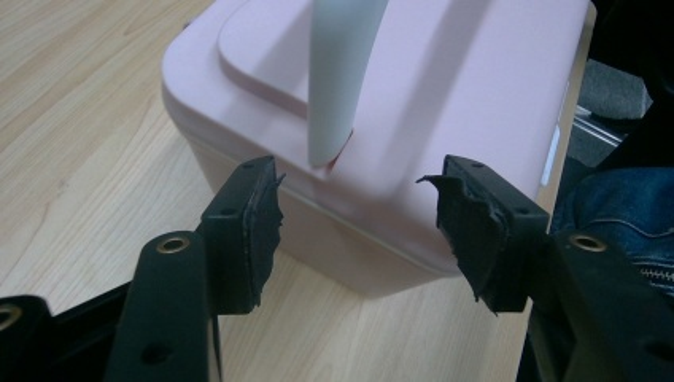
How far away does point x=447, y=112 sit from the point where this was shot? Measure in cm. approx. 15.0 centimeters
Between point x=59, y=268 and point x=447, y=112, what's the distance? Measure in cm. approx. 26.0 centimeters
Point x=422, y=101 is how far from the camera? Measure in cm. approx. 15.0 centimeters
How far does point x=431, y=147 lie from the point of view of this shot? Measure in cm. approx. 14.1 centimeters
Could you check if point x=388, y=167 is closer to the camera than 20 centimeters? yes
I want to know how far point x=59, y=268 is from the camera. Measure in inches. approx. 9.0 inches
